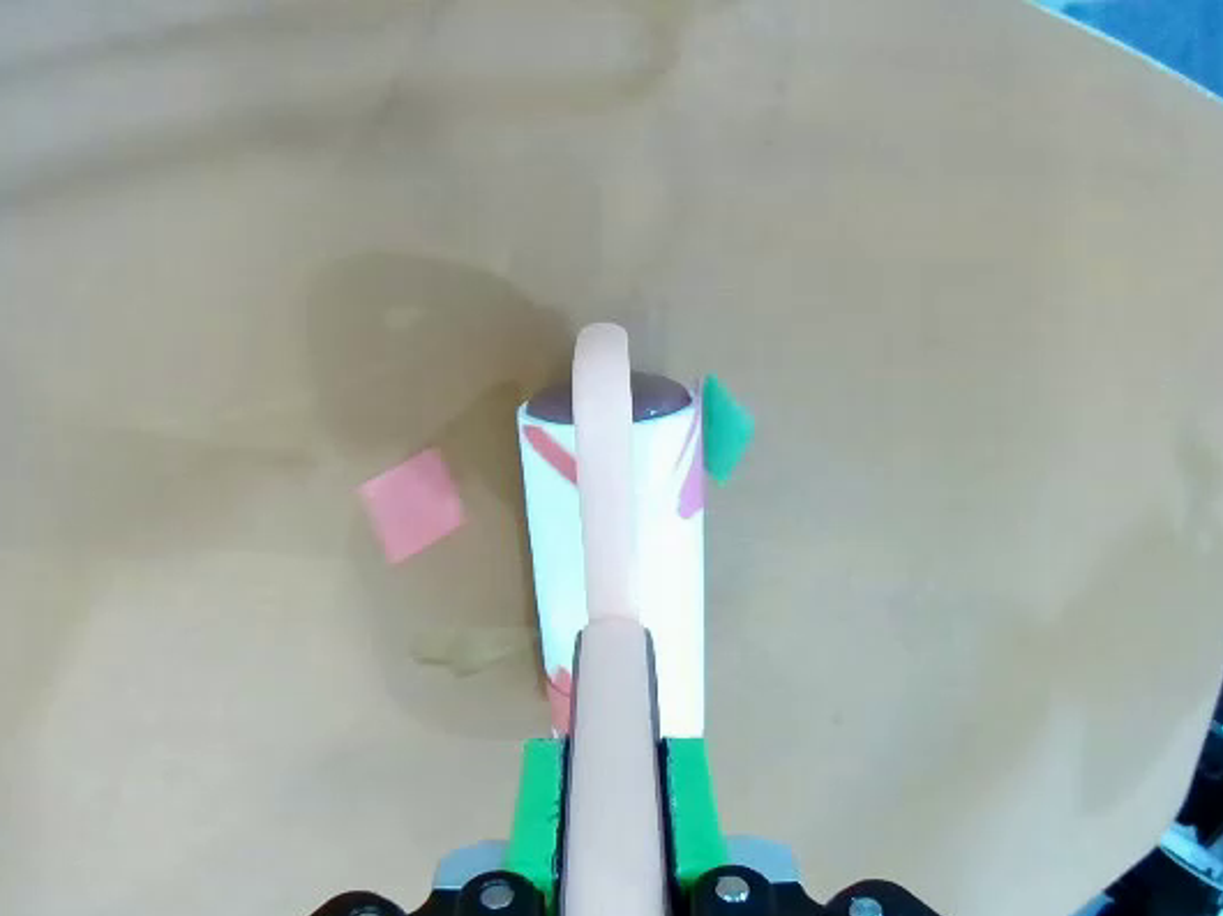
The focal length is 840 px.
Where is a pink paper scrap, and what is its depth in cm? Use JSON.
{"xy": [411, 501], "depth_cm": 21.4}
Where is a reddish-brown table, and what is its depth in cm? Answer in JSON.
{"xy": [977, 462], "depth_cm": 31.1}
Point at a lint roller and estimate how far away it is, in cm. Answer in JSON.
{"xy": [612, 543], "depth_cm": 16.0}
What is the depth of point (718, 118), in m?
0.216
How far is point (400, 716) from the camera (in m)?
0.232
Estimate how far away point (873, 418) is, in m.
0.277
